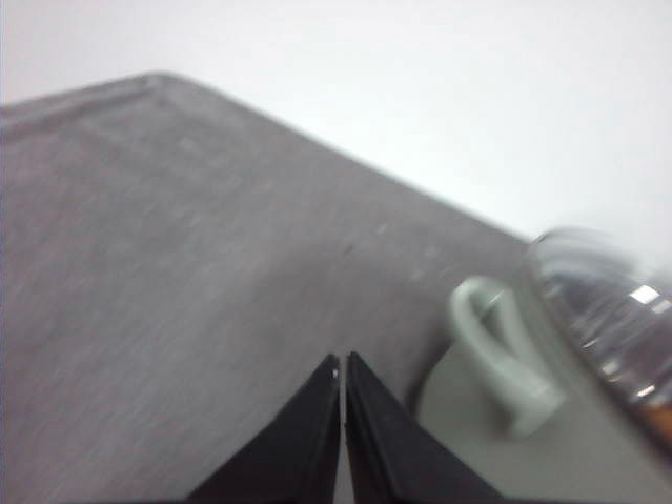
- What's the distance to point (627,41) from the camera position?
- 608 mm
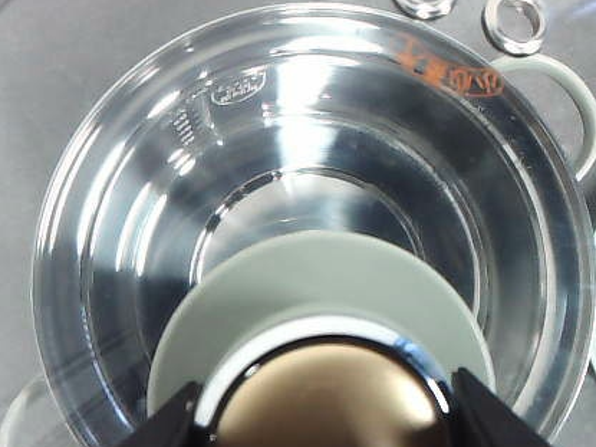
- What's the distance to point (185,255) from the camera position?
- 368 mm
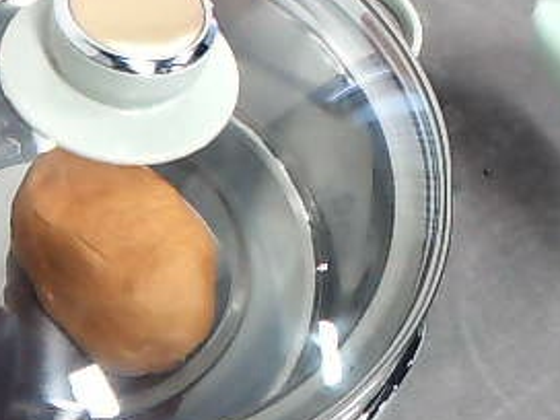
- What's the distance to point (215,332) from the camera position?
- 407 mm
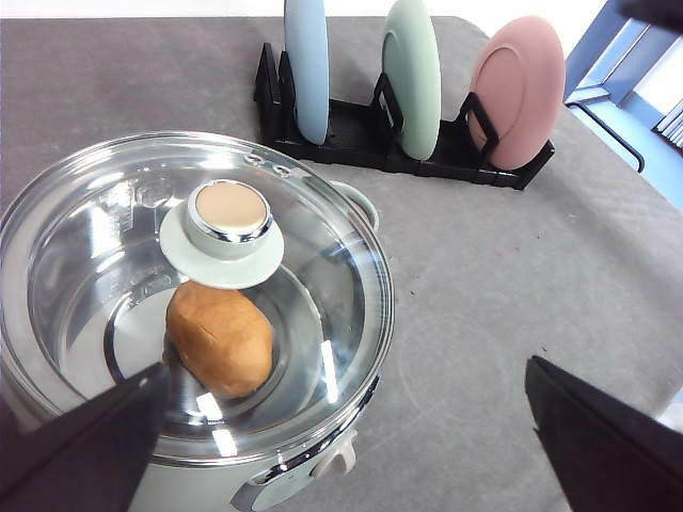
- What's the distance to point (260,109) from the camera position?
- 638 mm
